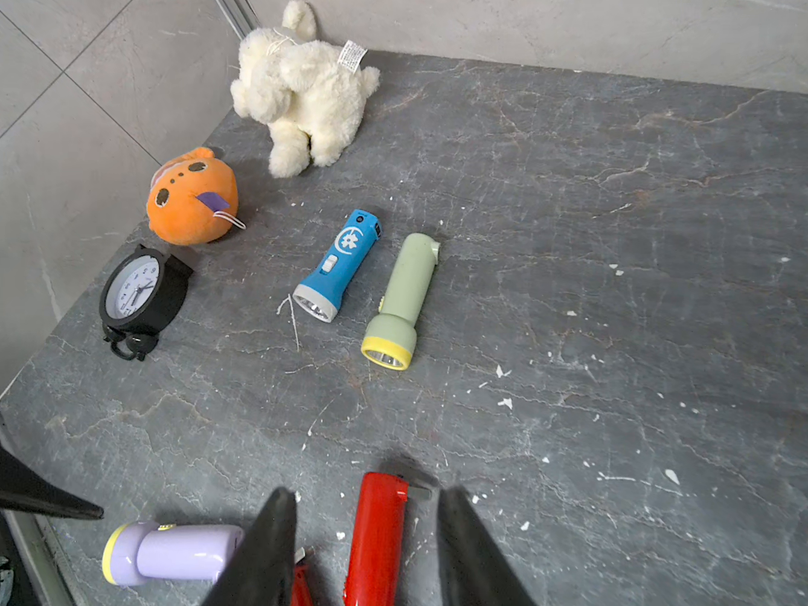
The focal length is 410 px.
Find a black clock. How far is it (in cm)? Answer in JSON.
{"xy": [142, 291], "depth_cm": 51.3}
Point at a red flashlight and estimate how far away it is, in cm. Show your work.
Position in the image: (374, 543)
Endpoints: (350, 553), (400, 558)
Size in pixels = sqrt((400 - 350)^2 + (558 - 553)^2) = 50 px
Actual size: about 3.6 cm
Depth = focal length * actual size / size in pixels = 410 * 3.6 / 50 = 29.5 cm
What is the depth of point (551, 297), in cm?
35.1
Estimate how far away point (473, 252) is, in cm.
39.8
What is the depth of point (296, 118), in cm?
51.1
